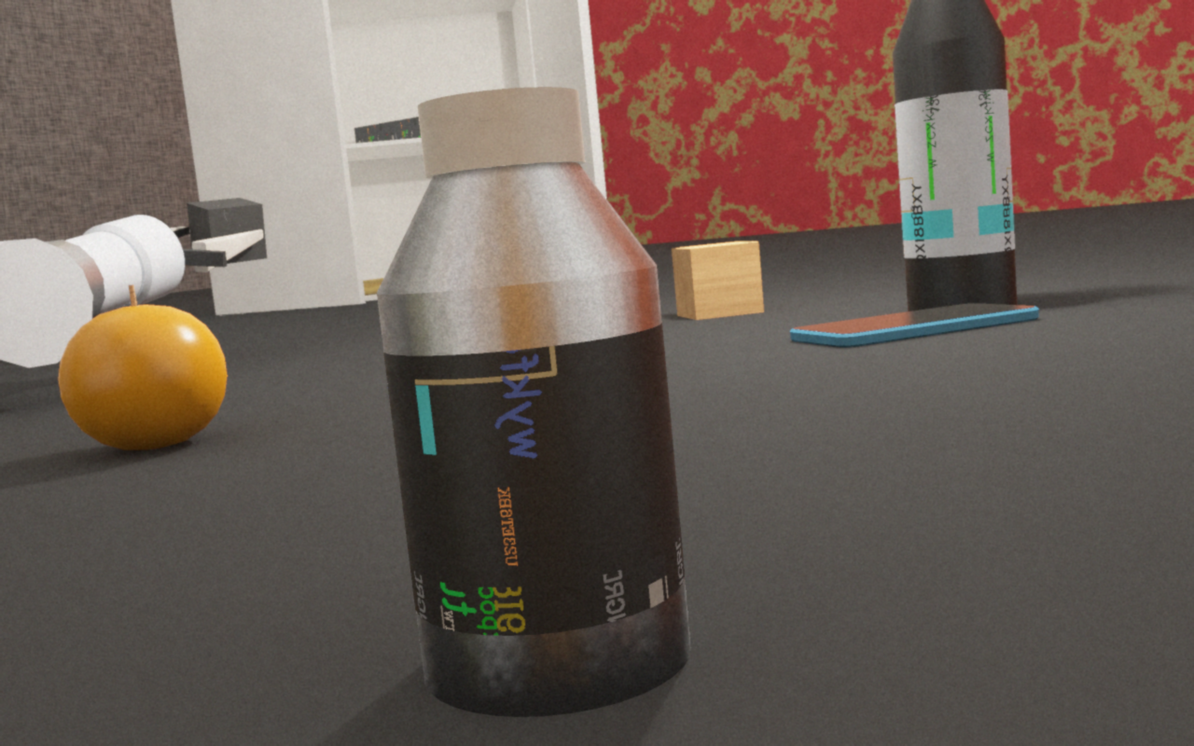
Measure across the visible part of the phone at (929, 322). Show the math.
Physical size: about 15.2 cm
Edges: (794, 341), (1037, 307)
Apparent size = sqrt((1037 - 794)^2 + (341 - 307)^2) = 245 px
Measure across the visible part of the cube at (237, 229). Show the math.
Physical size: about 6.6 cm
Edges: (190, 234), (264, 227)
Apparent size = sqrt((264 - 190)^2 + (234 - 227)^2) = 74 px
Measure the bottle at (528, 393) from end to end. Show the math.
Physical size: about 10.9 cm
Edges: (496, 90), (562, 713)
Apparent size = sqrt((562 - 496)^2 + (713 - 90)^2) = 626 px
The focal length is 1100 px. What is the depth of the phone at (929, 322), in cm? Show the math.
Depth = focal length * physical size / apparent size = 1100 * 15.2 / 245 = 68.2 cm
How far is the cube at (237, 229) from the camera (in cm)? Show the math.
Depth = focal length * physical size / apparent size = 1100 * 6.6 / 74 = 98.1 cm
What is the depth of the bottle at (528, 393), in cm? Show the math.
Depth = focal length * physical size / apparent size = 1100 * 10.9 / 626 = 19.2 cm
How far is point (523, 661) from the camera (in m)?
0.192
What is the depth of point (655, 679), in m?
0.200
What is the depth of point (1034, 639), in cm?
20.6
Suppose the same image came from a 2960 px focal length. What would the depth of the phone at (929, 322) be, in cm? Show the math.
Depth = focal length * physical size / apparent size = 2960 * 15.2 / 245 = 183.6 cm
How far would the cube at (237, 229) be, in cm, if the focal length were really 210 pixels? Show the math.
Depth = focal length * physical size / apparent size = 210 * 6.6 / 74 = 18.7 cm
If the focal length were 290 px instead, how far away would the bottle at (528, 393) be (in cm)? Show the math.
Depth = focal length * physical size / apparent size = 290 * 10.9 / 626 = 5.0 cm
